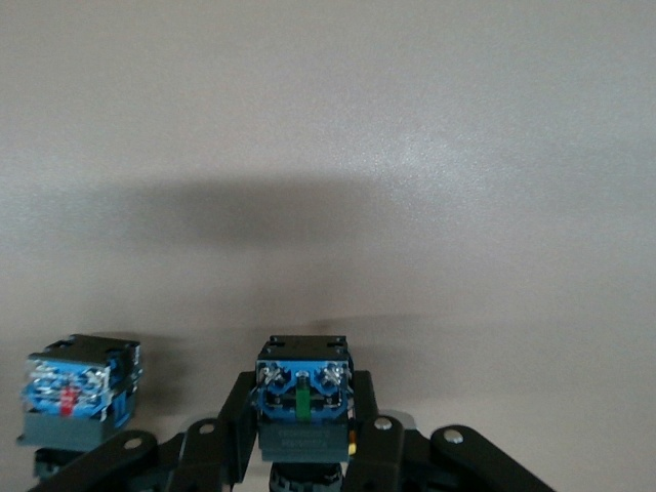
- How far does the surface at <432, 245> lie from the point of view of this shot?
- It's roughly 18.2 centimetres from the lens.
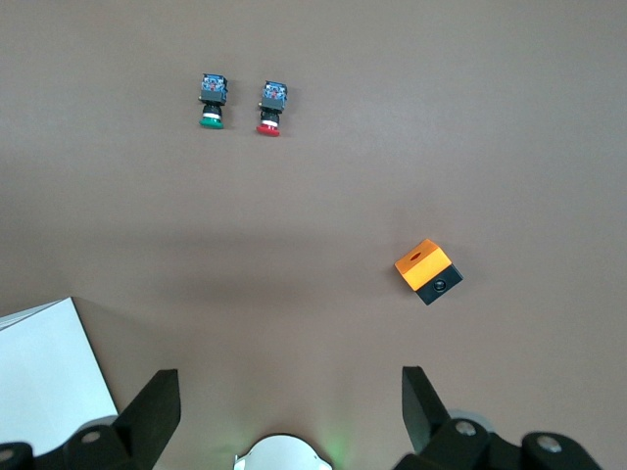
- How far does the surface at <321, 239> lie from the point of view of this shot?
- It's roughly 65.8 centimetres from the lens.
